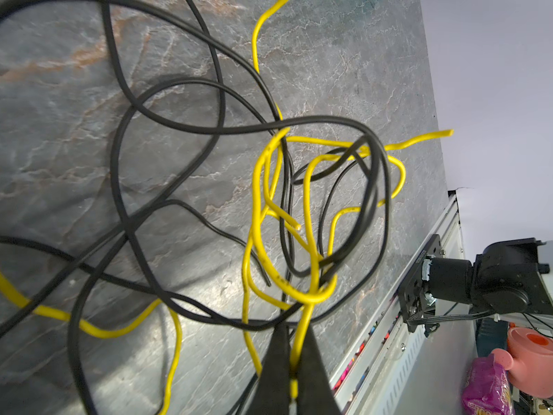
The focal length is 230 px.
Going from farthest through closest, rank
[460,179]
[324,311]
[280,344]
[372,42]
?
[460,179] > [372,42] > [324,311] > [280,344]

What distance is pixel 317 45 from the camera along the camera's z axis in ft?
0.752

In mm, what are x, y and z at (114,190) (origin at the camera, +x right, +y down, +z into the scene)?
(-79, -8, 118)

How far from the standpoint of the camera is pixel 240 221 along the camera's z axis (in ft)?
0.537

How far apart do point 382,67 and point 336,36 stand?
11.5 centimetres

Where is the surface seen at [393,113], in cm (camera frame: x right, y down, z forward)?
(17.9, -13.3, 34.5)

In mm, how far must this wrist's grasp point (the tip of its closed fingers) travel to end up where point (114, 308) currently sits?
85

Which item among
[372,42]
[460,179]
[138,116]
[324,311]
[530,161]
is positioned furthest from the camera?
[460,179]

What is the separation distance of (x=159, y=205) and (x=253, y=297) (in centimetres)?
8.5

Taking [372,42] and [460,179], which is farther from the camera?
[460,179]

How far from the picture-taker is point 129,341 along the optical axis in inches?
4.72

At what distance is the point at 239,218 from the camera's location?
163 mm

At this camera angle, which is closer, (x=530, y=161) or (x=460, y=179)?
(x=530, y=161)

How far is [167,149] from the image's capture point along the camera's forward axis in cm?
13.5

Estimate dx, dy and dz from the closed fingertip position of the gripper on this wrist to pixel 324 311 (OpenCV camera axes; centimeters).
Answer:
(4.0, 4.0, 12.0)

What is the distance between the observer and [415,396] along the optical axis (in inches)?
13.41

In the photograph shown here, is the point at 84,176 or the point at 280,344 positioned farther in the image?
the point at 84,176

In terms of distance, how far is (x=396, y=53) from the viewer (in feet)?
1.203

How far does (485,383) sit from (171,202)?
28.74 inches

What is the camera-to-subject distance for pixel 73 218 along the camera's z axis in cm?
10.9

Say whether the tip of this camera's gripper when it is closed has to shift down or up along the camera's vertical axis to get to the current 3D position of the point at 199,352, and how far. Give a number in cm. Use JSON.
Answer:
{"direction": "down", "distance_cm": 3.1}

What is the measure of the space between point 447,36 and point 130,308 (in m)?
0.685

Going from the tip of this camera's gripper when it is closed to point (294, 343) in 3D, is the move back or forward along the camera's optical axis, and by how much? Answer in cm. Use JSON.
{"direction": "back", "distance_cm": 1.7}

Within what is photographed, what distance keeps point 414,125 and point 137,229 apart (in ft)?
1.483

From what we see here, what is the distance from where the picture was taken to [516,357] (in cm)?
57.3

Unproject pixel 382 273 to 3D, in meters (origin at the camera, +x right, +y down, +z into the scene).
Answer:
(0.138, 0.079, 0.296)

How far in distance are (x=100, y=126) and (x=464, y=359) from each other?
2.533 ft
